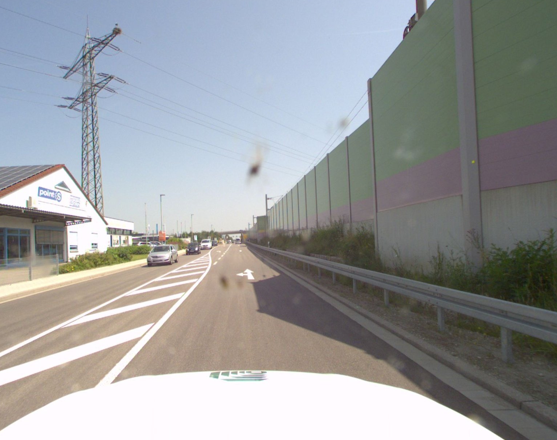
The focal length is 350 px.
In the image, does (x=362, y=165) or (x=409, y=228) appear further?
(x=362, y=165)

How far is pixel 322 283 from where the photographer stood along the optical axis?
1185 cm

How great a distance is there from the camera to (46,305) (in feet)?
28.8

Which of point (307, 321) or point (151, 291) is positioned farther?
point (151, 291)

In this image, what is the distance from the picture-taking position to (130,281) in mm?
13891

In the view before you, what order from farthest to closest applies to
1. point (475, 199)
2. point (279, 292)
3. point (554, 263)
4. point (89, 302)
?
point (279, 292) → point (89, 302) → point (475, 199) → point (554, 263)

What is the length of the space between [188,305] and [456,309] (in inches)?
215

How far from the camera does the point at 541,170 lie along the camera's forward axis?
22.1 ft

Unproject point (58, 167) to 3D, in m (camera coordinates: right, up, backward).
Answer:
(-19.35, 4.55, -28.81)

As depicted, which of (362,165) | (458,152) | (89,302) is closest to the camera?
(458,152)

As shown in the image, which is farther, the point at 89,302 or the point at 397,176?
the point at 397,176

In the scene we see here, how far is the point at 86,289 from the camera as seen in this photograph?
11.9 metres

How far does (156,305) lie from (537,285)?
23.6 ft

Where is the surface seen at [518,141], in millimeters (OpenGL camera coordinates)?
(4228, 1370, -7035)

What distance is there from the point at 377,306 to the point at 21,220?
84.1ft

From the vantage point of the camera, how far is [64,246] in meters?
29.1

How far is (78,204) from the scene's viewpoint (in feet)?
106

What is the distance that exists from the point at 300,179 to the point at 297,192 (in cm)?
187

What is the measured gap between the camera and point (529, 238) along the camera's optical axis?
6.85 metres

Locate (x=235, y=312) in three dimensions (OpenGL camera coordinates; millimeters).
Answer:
(-944, -1927, -7229)

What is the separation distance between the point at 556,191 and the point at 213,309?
6.51 m

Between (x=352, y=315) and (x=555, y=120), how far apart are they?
471 cm

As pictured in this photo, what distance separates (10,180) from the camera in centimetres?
2418
